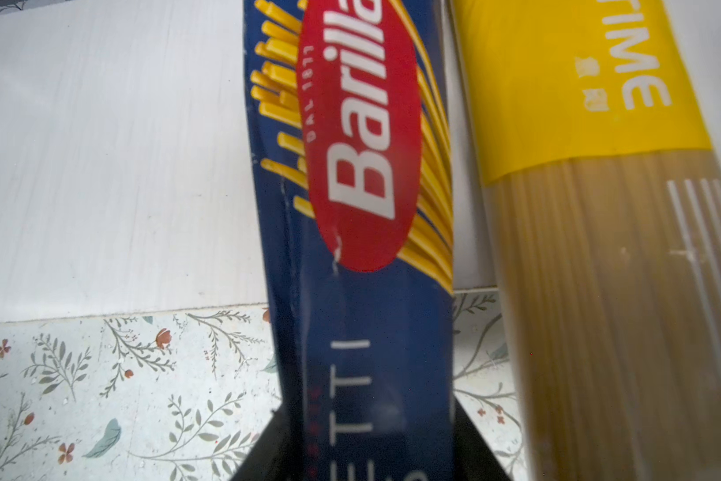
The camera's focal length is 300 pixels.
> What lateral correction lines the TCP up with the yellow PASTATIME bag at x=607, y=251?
Roughly 3.0 in right for the yellow PASTATIME bag at x=607, y=251.
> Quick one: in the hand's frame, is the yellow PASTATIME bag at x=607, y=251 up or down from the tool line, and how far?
Jog 1.6 in up.
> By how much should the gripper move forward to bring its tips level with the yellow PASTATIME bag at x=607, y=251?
Approx. 0.8 in.
